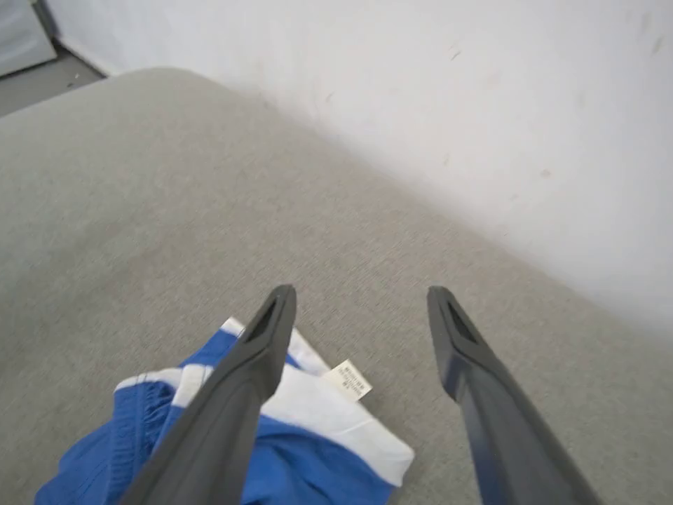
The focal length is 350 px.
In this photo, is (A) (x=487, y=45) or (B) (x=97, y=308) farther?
(A) (x=487, y=45)

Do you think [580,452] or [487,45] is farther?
[487,45]

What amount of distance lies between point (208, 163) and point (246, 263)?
16.5 cm

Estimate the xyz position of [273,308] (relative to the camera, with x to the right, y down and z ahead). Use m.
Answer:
(-0.017, 0.016, 0.097)

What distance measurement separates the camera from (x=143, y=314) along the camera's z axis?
0.28 metres

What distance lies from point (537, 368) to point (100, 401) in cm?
32.8

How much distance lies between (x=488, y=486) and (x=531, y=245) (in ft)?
1.56

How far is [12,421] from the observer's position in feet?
0.80

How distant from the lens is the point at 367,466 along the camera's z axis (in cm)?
19.6

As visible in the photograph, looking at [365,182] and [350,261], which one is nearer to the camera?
[350,261]

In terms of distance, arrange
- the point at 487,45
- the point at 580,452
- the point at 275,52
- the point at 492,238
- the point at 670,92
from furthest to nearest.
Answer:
the point at 275,52 → the point at 492,238 → the point at 487,45 → the point at 670,92 → the point at 580,452

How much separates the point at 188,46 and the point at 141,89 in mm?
338

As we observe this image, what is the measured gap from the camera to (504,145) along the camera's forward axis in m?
0.41

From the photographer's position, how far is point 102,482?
0.19m

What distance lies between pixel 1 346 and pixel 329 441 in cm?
26.7

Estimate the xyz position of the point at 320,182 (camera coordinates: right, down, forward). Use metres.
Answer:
(-0.019, -0.083, 0.410)

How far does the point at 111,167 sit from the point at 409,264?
1.141 feet

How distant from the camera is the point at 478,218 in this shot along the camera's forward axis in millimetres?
502

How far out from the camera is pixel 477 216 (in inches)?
19.79

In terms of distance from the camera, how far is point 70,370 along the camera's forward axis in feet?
0.85

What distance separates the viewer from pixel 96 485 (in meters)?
0.20

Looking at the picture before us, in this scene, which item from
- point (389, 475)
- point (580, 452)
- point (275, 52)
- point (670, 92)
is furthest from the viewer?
point (275, 52)

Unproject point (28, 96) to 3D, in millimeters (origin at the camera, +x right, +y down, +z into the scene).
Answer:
(-1240, -629, 1417)
